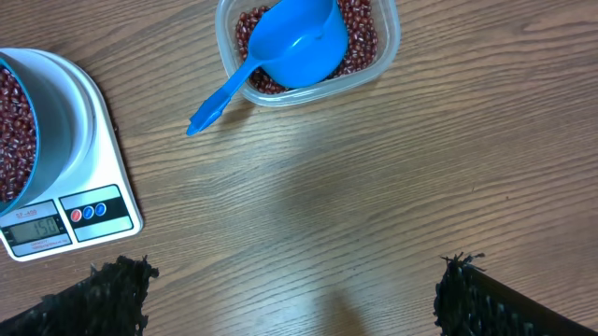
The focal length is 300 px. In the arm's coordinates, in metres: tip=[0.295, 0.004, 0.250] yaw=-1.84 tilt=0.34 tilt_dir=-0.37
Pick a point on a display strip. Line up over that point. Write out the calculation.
Display strip: pixel (37, 229)
Going straight down, the gripper lands at: (289, 175)
Gap right in the picture ≈ -0.281 m
Gap up in the picture ≈ -0.061 m
Picture right, in the arm's axes = (cos(yaw), sin(yaw)) = (cos(-1.84), sin(-1.84)) = (-0.266, -0.964)
Picture up, in the arm's axes = (-sin(yaw), cos(yaw)) = (0.964, -0.266)
Move = gap right · picture right + gap up · picture up = -0.281 · (-0.266, -0.964) + (-0.061) · (0.964, -0.266) = (0.016, 0.287) m
New position = tip + move = (0.295, 0.004) + (0.016, 0.287) = (0.311, 0.291) m
Distance to move = √(0.016² + 0.287²) = 0.287 m
Lined up to begin with (within 0.02 m)? 0.287 ≥ 0.02, so no
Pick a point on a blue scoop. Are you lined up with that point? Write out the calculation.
Blue scoop: pixel (299, 42)
Going straight down, the gripper lands at: (289, 175)
Gap right in the picture ≈ 0.007 m
Gap up in the picture ≈ 0.119 m
Picture right, in the arm's axes = (cos(yaw), sin(yaw)) = (cos(-1.84), sin(-1.84)) = (-0.266, -0.964)
Picture up, in the arm's axes = (-sin(yaw), cos(yaw)) = (0.964, -0.266)
Move = gap right · picture right + gap up · picture up = 0.007 · (-0.266, -0.964) + 0.119 · (0.964, -0.266) = (0.113, -0.038) m
New position = tip + move = (0.295, 0.004) + (0.113, -0.038) = (0.408, -0.034) m
Distance to move = √(0.113² + (-0.038)²) = 0.119 m
Lined up (within 0.02 m)? 0.119 ≥ 0.02, so no
